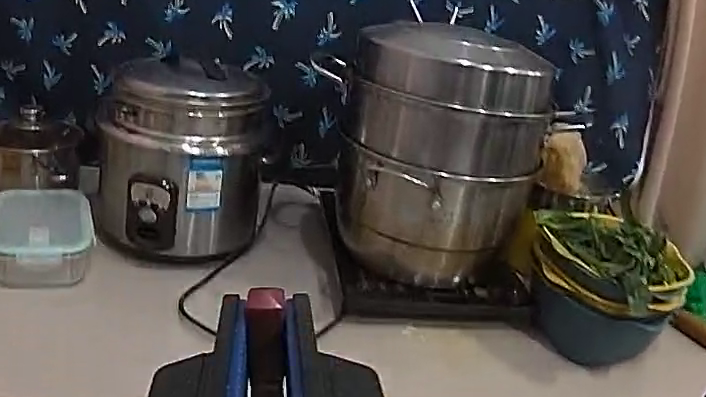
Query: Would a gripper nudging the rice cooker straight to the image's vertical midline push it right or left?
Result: right
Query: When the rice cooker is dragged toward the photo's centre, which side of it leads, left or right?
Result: right
